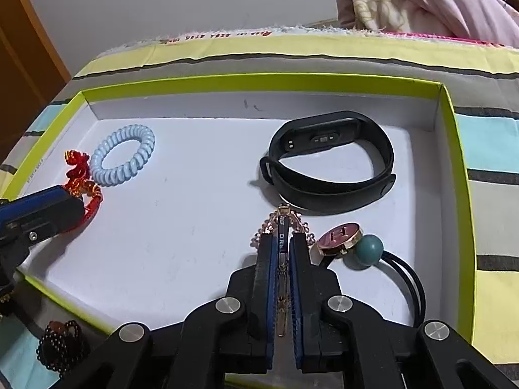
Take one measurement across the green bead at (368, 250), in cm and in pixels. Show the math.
Real span ≈ 1.3 cm
Edges: (359, 263), (379, 238)
Span in the image = √((379 − 359)² + (263 − 238)²) = 32 px
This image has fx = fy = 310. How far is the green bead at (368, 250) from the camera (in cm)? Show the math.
Distance from the camera = focal length × real span ÷ span in the image = 310 × 1.3 ÷ 32 = 12.6 cm
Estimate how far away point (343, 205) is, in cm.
13.9
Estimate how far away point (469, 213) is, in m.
0.10
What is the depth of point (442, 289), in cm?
10.9
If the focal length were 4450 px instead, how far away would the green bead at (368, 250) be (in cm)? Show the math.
Distance from the camera = focal length × real span ÷ span in the image = 4450 × 1.3 ÷ 32 = 180.8 cm
